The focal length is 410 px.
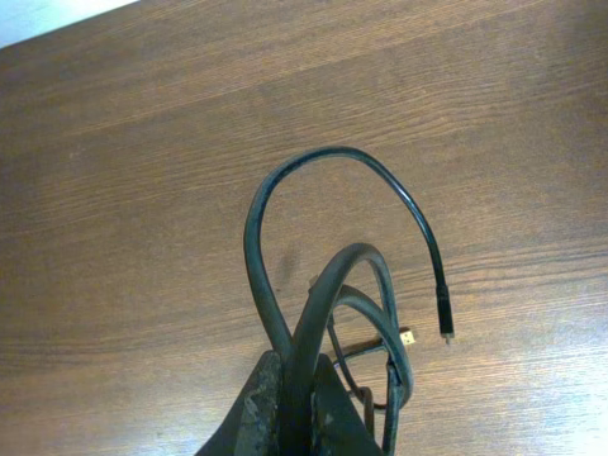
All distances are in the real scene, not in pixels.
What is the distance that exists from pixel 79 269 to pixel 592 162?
56.8 cm

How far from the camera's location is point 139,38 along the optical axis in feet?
1.64

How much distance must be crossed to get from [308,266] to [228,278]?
91 mm

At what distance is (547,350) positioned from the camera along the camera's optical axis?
385mm

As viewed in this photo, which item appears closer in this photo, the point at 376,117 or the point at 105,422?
the point at 376,117

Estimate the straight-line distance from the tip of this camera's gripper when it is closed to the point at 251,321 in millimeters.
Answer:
362

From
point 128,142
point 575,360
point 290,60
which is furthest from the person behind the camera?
point 128,142

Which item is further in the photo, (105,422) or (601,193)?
(105,422)

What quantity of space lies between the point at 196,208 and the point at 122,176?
0.349ft

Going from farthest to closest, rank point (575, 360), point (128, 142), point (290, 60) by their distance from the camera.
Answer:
point (128, 142) → point (290, 60) → point (575, 360)

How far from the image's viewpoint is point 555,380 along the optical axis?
1.252 ft

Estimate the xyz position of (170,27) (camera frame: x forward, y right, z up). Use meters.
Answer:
(0.491, -0.160, 0.241)

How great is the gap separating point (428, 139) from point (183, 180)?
27.5cm

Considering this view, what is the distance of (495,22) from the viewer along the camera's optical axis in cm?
41.4

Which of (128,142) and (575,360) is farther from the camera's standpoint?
(128,142)

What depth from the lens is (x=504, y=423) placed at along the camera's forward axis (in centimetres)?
38.8

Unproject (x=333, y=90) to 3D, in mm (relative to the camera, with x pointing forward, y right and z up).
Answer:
(444, 32, 148)

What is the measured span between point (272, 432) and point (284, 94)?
0.43 metres

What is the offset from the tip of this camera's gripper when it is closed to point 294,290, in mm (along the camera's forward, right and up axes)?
(344, -9, -33)

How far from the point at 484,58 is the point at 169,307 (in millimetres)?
429

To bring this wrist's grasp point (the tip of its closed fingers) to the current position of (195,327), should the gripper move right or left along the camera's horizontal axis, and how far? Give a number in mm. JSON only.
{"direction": "left", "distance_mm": 120}

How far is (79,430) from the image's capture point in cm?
48.1

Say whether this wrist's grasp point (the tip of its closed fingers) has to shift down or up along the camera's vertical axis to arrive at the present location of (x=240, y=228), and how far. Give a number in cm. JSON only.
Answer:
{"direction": "up", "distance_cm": 3.3}

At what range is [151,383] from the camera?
466 mm

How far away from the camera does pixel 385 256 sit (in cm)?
42.2

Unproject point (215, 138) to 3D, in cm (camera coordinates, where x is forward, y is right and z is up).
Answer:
(46.9, -10.0, 10.2)

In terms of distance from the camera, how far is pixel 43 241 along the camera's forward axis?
509 mm
